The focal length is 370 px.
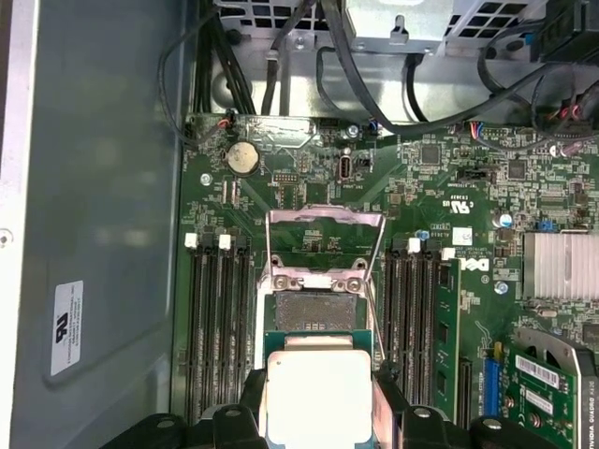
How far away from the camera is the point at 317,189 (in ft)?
0.798

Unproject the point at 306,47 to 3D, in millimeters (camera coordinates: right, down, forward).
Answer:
(6, -128, 259)

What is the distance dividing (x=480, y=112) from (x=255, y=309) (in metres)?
0.191

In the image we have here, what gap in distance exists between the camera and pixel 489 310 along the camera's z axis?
0.792 feet

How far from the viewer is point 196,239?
0.732 ft

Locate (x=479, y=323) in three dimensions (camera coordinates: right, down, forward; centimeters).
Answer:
(11.9, 6.1, 24.1)

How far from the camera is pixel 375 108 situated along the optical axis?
204 millimetres

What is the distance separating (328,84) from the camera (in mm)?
260

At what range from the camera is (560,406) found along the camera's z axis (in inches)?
6.99

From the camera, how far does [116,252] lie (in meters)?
0.163

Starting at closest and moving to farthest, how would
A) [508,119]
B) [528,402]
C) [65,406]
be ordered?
[65,406] → [528,402] → [508,119]

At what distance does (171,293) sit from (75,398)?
0.336 ft

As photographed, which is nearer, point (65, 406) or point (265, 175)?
point (65, 406)

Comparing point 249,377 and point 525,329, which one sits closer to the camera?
point 249,377

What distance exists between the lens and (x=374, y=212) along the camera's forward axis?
9.73 inches

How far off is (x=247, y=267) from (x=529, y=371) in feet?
0.562

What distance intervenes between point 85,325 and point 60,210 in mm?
47

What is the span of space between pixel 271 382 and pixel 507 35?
25.7 cm

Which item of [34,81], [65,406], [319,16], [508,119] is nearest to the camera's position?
[34,81]

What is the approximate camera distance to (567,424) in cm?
17.3

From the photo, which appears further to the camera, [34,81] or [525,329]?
[525,329]

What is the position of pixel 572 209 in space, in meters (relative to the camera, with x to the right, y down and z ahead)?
(0.182, -0.014, 0.244)

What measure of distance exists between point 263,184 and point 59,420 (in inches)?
6.37
